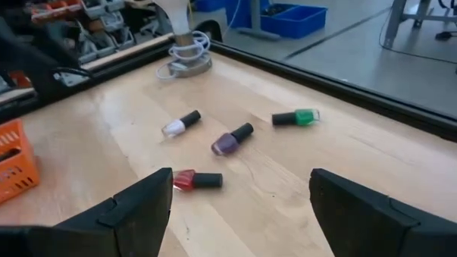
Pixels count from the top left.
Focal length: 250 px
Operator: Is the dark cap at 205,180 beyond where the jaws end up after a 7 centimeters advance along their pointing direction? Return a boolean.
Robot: true
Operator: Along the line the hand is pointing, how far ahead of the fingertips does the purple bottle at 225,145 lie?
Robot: Around 18.8 centimeters forward.
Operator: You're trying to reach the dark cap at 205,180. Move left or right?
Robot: Left, judging by the image.
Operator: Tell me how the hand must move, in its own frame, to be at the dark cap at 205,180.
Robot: In the gripper's own frame, the offset from the fingertips to the dark cap at 205,180 is 2.3 centimeters left, 8.7 centimeters down and 13.9 centimeters forward.
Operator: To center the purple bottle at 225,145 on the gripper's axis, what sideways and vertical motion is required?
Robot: The gripper should go 0.1 centimeters right and 6.7 centimeters down.
